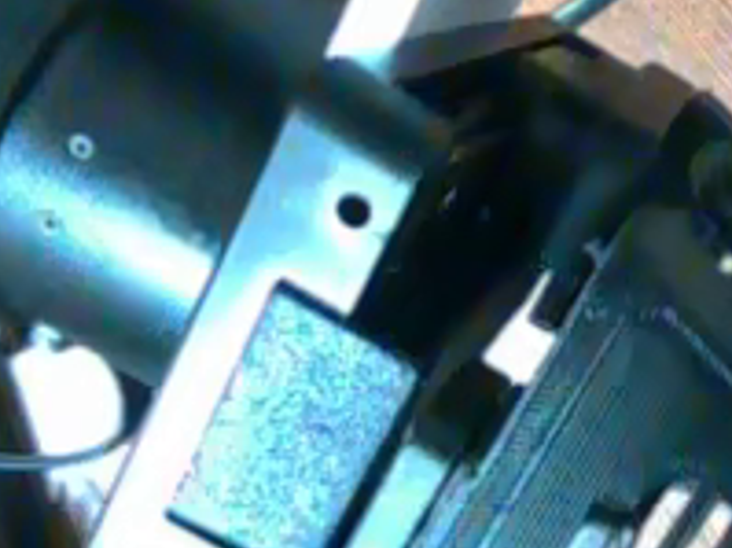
Depth ordering question: pixel 354,417 in front of pixel 494,145 relative to the camera? -> Yes.
Please verify whether the lens is less than 20 cm from pixel 439,233. -> Yes.
What is the depth value of pixel 314,141? [cm] -> 10.5 cm.
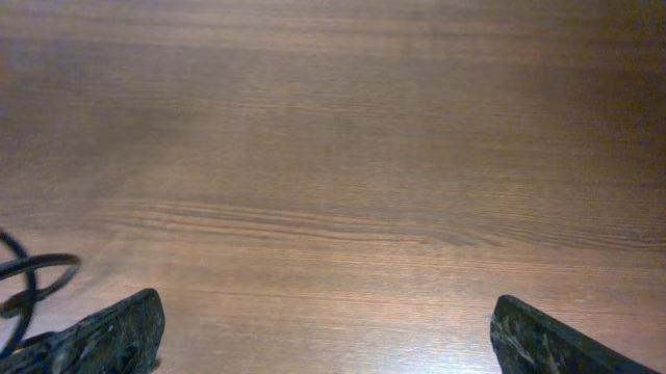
Please verify whether the lens is less than 80 cm from pixel 606,300. -> Yes.
What is the depth value of pixel 71,244? [cm] -> 40.3 cm.
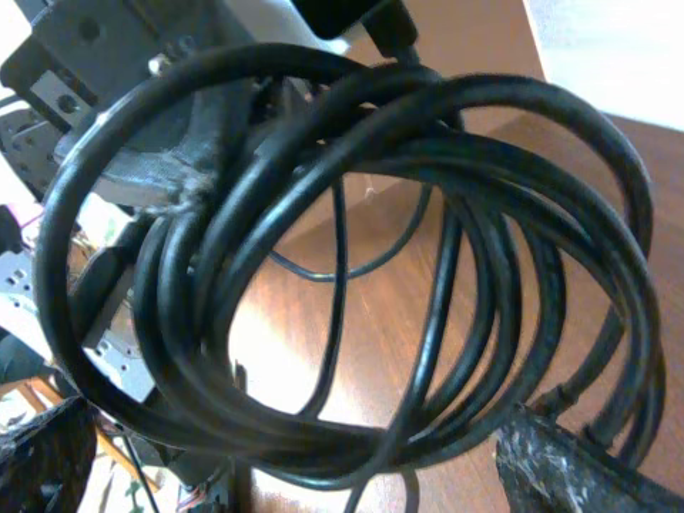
Please verify whether the lens is less than 50 cm from pixel 403,319. -> No.
What is the depth value of pixel 606,194? [cm] -> 68.2 cm.
